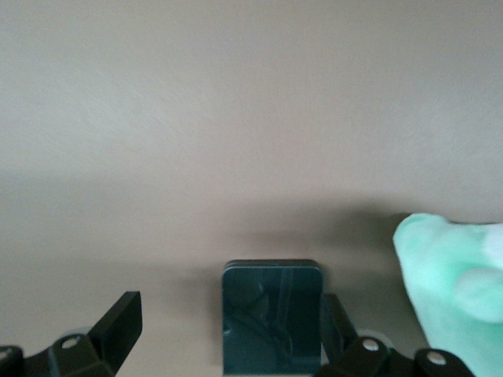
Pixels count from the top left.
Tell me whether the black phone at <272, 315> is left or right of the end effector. For alignment with the black phone at <272, 315>, the direction of travel is right.
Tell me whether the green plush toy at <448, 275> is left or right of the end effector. For alignment with the green plush toy at <448, 275>, the direction of travel is right.
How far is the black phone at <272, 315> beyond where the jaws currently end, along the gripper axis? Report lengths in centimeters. Along the gripper's pointing direction, the black phone at <272, 315> lies ahead of the fingertips by 4.9 cm.
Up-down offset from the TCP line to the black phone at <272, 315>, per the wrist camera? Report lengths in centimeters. In the gripper's frame, the black phone at <272, 315> sits relative to its pointing line, up or down, at 3.6 cm down.
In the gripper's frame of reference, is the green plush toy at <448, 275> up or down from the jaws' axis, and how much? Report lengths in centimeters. Aligning the fingers with the green plush toy at <448, 275>, as seen in the wrist camera, takes a vertical move of 1.6 cm up.
